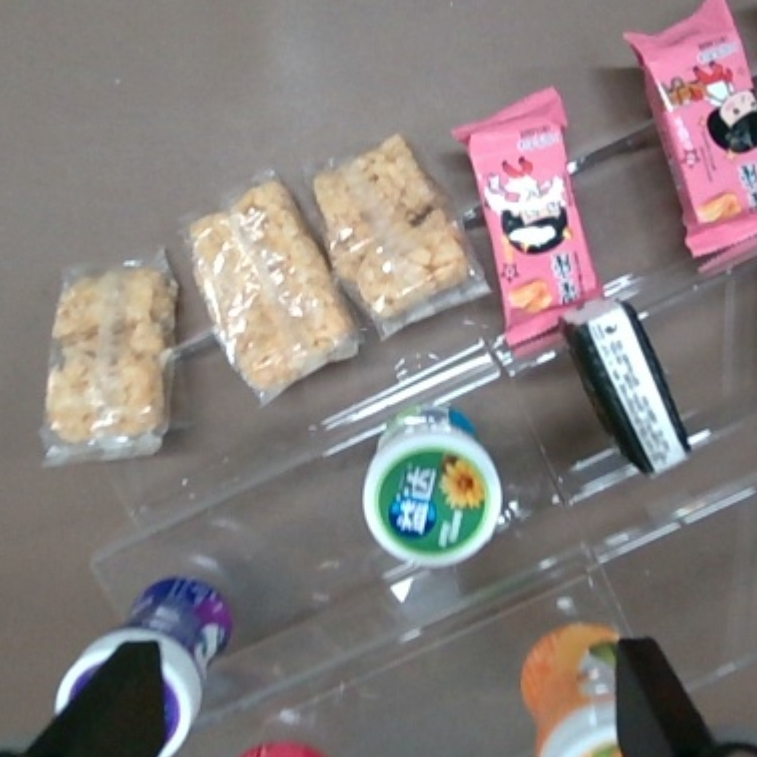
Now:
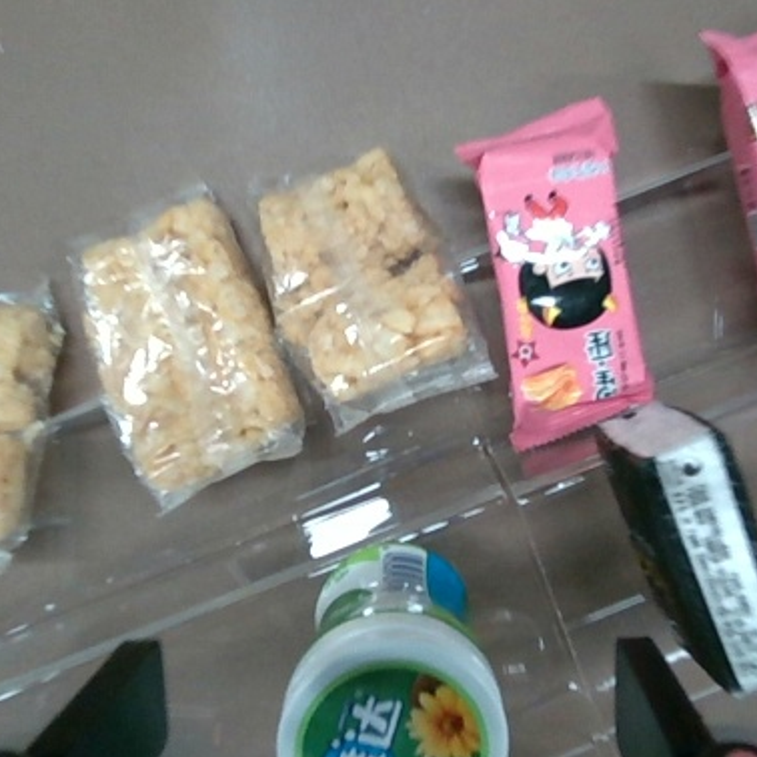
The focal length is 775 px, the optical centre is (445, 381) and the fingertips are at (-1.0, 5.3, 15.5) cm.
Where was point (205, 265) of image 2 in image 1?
[279, 227]
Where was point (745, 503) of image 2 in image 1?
[649, 350]
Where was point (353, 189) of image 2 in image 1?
[380, 165]
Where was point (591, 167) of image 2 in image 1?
[548, 138]
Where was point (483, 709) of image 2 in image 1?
[484, 473]
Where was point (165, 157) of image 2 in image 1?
[241, 152]
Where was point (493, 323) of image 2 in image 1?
[487, 255]
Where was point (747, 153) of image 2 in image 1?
[662, 119]
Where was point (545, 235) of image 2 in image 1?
[518, 188]
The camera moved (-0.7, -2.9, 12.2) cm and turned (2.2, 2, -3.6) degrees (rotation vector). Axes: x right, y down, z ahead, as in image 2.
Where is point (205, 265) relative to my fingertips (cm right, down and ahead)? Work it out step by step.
In image 1: (279, 227)
Lens distortion: small
Corrected for the turn = (279, 227) rotated by (-2.2, -2, 3.6) degrees = (261, 246)
Parallax in x = 261 − 205 = 56 px
Pixels from centre = 261 − 445 = -184 px
Depth = (focal length × move right − pixels from centre × move ahead) ÷ parallax = (775 × (-0.7) − (-184) × 12.2) ÷ 56 = (-542.5 − (-2244.8)) ÷ 56 = 1702.3 ÷ 56 = 30.4 cm
Right of the camera = (x − centre x) × depth ÷ focal length = (205 − 445) × 30.4 ÷ 775 = -9.4 cm
Down from the camera = (y − centre y) × depth ÷ focal length = (265 − 381) × 30.4 ÷ 775 = -4.6 cm
From the fingertips = (right, down, depth) − fingertips = (-9.4, -4.6, 30.4) − (-1.0, 5.3, 15.5) = (-8.4, -9.9, 14.9) cm
Would the fingertips close on that exact spot? no
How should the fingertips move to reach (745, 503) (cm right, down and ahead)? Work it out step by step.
In image 1: (649, 350)
Lens distortion: small
Corrected for the turn = (649, 350) rotated by (-2.2, -2, 3.6) degrees = (621, 392)
Parallax in x = 621 − 745 = -124 px
Pixels from centre = 621 − 445 = 176 px
Depth = (focal length × move right − pixels from centre × move ahead) ÷ parallax = (775 × (-0.7) − 176 × 12.2) ÷ (-124) = (-542.5 − 2147.2) ÷ (-124) = -2689.7 ÷ (-124) = 21.7 cm
Right of the camera = (x − centre x) × depth ÷ focal length = (745 − 445) × 21.7 ÷ 775 = 8.4 cm
Down from the camera = (y − centre y) × depth ÷ focal length = (503 − 381) × 21.7 ÷ 775 = 3.4 cm
From the fingertips = (right, down, depth) − fingertips = (8.4, 3.4, 21.7) − (-1.0, 5.3, 15.5) = (9.4, -1.9, 6.2) cm
Would the fingertips close on that exact spot? no
